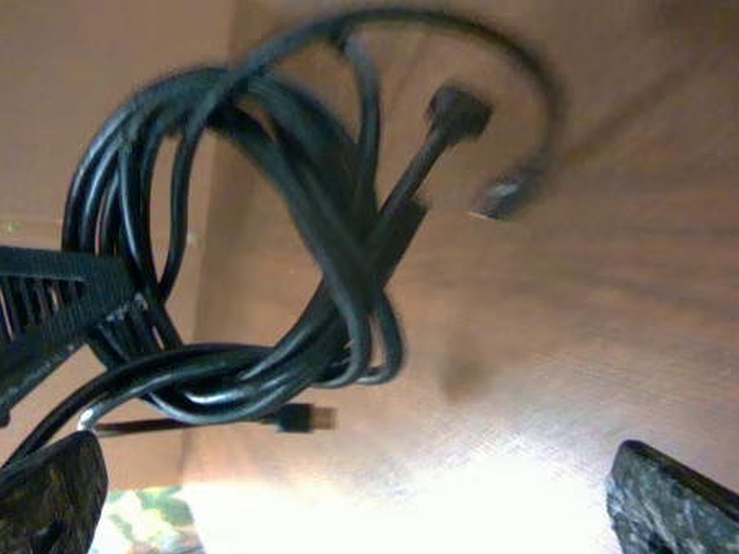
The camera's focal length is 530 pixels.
is point (713, 499) closer than 3 cm to the camera Answer: No
Looking at this photo, what's the depth of point (93, 108)? Answer: Approx. 76.0 cm
When you look at this picture and think about how far things are from the camera, which would you say is nearer, point (723, 313) or point (482, 83)? Answer: Point (723, 313)
Taking point (395, 297) as the closer one, how much farther is point (252, 545)? Answer: Approx. 18.8 cm
please estimate depth for point (668, 196) Answer: Approx. 17.4 cm
